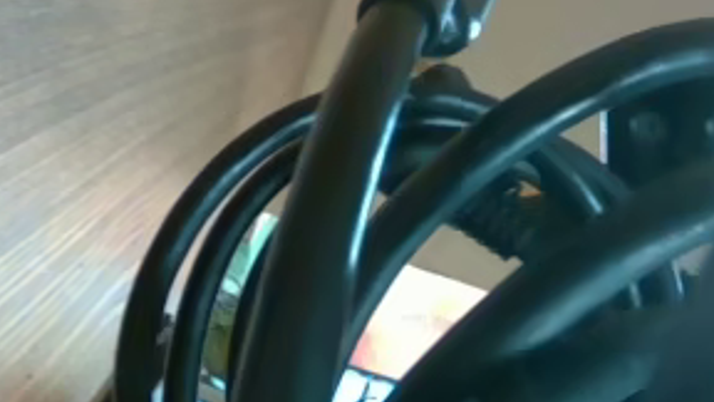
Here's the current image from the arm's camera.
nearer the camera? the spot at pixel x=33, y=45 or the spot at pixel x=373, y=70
The spot at pixel x=373, y=70.
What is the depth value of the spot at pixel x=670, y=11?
871 millimetres.
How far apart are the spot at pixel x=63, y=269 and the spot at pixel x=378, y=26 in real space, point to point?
301 millimetres.
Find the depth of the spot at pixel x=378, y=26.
87 millimetres.
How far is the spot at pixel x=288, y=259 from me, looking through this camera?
71 millimetres.
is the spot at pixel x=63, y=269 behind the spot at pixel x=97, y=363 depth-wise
No.
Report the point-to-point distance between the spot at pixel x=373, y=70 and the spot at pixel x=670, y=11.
877 millimetres.
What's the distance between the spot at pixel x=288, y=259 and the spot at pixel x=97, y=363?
456 millimetres.
